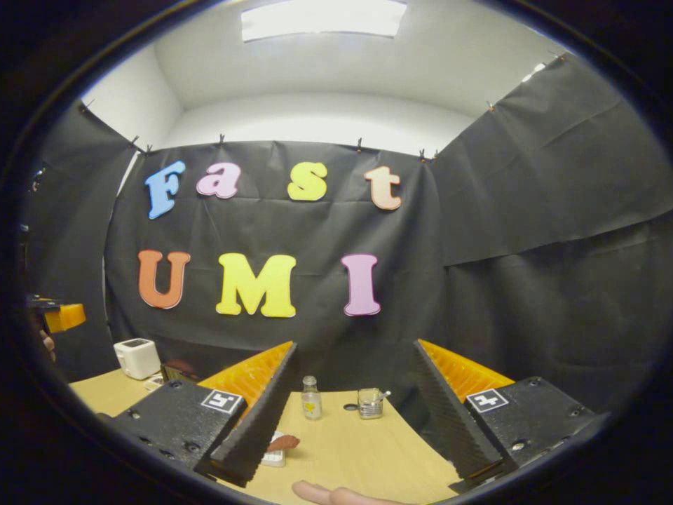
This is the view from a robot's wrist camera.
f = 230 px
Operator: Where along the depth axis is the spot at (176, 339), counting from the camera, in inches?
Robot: 29.3 in from the camera.
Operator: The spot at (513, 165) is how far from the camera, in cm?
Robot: It's about 59.1 cm away.
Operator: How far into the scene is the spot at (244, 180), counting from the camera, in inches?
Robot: It's 39.8 in away.
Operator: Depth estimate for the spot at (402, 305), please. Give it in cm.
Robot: Somewhere near 99.4 cm.
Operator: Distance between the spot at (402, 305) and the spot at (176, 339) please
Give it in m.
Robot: That's roughly 1.071 m.
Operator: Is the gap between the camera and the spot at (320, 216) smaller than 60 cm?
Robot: Nope
